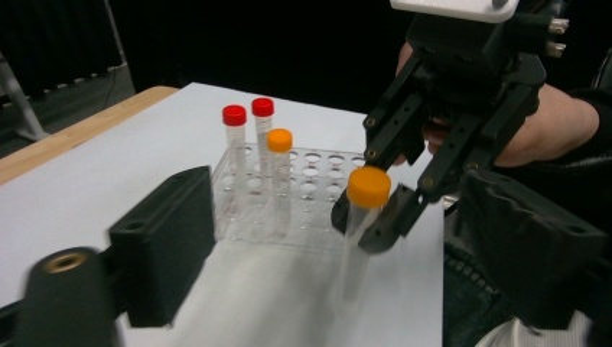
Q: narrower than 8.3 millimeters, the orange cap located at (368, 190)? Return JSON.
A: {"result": false}
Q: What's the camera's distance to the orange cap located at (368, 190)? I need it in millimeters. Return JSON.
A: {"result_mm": 149}
